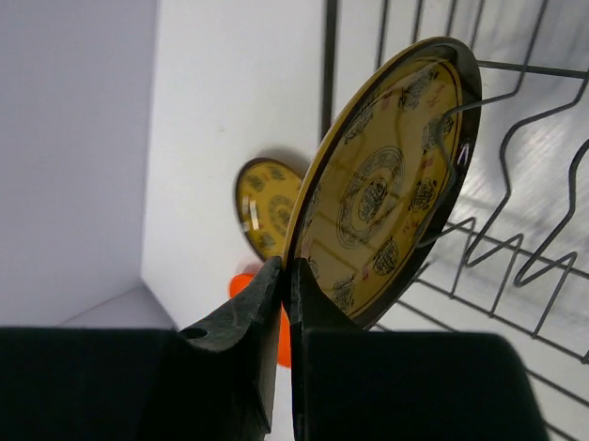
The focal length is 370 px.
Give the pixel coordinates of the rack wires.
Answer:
(520, 250)

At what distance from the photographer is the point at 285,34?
0.33 meters

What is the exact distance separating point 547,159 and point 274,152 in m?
0.25

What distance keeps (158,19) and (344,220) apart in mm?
415

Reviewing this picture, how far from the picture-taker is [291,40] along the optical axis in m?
0.32

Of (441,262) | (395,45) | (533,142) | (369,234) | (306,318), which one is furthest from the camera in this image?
(441,262)

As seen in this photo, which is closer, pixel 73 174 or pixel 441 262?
pixel 441 262

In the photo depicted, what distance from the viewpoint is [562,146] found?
0.21 m

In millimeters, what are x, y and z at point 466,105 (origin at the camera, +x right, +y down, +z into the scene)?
(90, -60, 189)

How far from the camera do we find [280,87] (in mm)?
355

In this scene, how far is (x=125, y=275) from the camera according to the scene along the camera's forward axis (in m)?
0.86

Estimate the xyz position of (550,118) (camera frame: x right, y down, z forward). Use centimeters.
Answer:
(15.3, -6.1, 21.4)

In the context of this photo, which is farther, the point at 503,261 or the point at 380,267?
the point at 503,261

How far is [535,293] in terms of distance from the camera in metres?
0.26

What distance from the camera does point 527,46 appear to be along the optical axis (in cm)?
20.9

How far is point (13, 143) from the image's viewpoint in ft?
1.47

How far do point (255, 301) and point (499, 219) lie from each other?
0.737ft

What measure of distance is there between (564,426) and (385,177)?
10.65 inches
